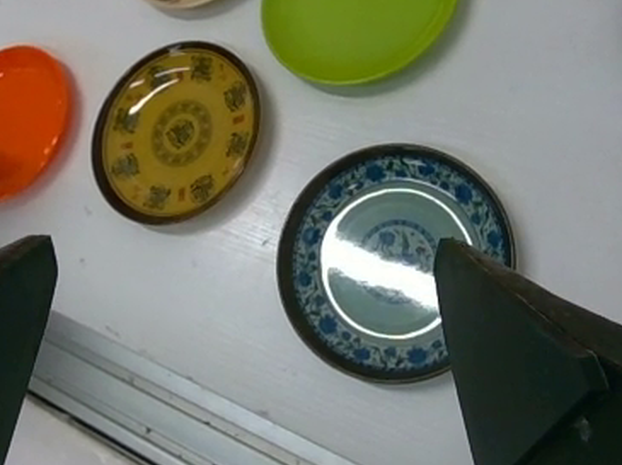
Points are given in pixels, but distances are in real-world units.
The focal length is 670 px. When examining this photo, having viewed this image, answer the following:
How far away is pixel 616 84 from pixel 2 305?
0.394 meters

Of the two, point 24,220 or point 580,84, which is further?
point 24,220

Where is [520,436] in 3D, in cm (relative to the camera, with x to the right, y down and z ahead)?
(3.1, 3.0, 10.4)

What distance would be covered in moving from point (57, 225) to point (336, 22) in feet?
0.921

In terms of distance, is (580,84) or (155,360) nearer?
(580,84)

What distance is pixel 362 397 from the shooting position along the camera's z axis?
42.9 centimetres

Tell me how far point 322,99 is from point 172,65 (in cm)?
13.4

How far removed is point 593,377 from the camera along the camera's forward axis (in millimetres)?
82

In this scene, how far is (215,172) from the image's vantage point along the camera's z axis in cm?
49.6

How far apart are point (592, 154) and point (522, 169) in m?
0.041

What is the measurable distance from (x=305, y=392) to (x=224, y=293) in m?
0.090

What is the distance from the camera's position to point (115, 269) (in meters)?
0.515

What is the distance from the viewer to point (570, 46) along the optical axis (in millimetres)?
426

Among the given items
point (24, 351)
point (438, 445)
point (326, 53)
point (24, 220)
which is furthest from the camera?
point (24, 220)

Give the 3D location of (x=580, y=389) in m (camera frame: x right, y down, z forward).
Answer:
(0.032, 0.019, 0.084)

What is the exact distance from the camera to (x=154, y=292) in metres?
0.498

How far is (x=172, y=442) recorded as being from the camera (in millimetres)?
471

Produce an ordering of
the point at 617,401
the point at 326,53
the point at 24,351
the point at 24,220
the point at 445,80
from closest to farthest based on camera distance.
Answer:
the point at 617,401 → the point at 24,351 → the point at 445,80 → the point at 326,53 → the point at 24,220

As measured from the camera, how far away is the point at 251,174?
19.24 inches

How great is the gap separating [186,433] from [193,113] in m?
0.236

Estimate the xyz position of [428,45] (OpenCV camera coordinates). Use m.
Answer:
(0.078, -0.125, 0.443)

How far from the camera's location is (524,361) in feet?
0.335
